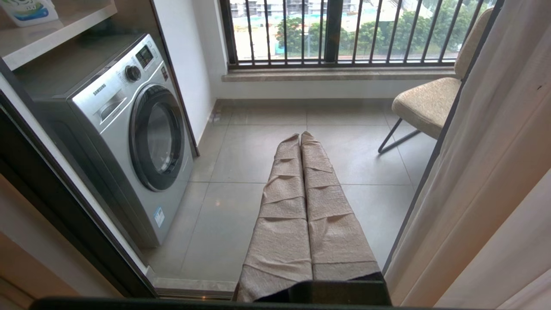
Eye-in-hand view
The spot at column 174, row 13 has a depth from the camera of 148 centimeters.
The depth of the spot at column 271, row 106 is 223 centimeters.
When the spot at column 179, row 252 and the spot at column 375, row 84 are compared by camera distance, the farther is the spot at column 375, row 84.
